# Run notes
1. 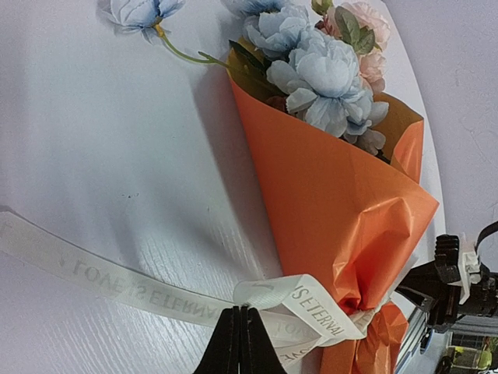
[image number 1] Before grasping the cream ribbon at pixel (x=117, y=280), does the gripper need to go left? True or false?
true
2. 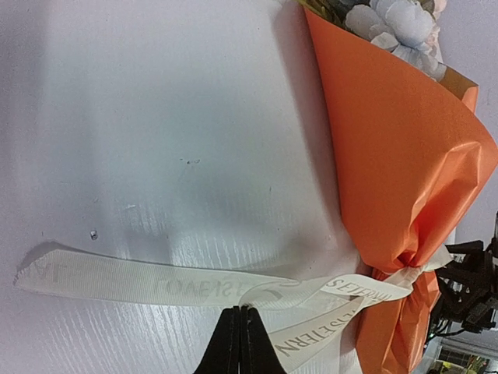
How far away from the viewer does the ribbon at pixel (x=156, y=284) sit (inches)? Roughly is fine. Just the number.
5
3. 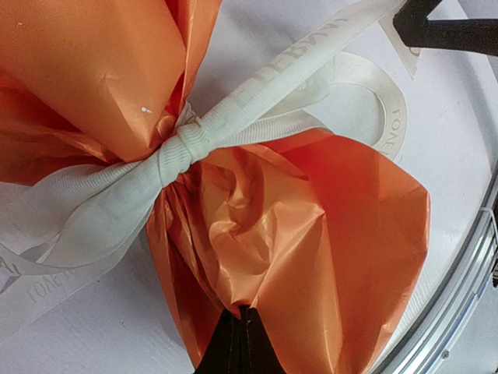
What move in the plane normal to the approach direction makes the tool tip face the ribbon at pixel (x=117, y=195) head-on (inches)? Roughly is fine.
left by 2, up by 2
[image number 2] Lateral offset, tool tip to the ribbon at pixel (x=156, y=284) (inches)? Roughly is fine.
left by 2
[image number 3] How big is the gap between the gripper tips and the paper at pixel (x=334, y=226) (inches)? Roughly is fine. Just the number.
2
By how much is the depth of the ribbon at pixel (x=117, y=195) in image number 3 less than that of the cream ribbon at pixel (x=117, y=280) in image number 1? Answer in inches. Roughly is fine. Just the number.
3
